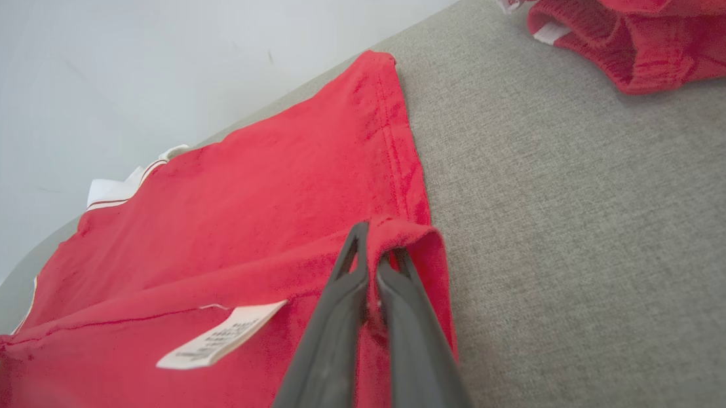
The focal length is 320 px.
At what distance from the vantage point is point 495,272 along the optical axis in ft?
0.406

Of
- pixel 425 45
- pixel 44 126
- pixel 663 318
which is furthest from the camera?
pixel 44 126

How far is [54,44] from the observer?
0.483 m

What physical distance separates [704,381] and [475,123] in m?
0.142

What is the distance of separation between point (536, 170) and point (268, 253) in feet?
0.481

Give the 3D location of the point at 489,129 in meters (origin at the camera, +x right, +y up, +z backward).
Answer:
(0.067, 0.039, -0.170)

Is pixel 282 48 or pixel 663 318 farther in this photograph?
pixel 282 48

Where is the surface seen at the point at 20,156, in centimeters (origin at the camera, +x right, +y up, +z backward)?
(-63.7, 8.9, -61.7)

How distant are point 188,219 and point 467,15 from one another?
281mm

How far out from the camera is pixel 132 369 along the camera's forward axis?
17.8cm

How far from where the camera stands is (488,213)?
0.461ft

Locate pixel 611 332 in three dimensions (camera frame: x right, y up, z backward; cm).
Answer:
(8.0, -4.1, -9.5)

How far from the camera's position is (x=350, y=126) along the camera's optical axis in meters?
0.220

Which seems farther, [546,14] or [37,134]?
[37,134]

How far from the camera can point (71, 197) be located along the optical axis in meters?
0.690

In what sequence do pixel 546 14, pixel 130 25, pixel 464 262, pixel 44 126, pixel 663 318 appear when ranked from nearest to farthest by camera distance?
pixel 663 318 → pixel 464 262 → pixel 546 14 → pixel 130 25 → pixel 44 126

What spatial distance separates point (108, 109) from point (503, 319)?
0.675 meters

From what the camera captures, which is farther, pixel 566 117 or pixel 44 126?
pixel 44 126

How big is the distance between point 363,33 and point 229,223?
1.213ft

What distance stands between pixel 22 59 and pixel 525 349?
736 millimetres

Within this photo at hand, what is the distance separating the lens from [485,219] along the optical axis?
14.0 centimetres

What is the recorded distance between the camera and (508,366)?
0.103 m

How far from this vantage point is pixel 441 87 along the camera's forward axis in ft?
0.702
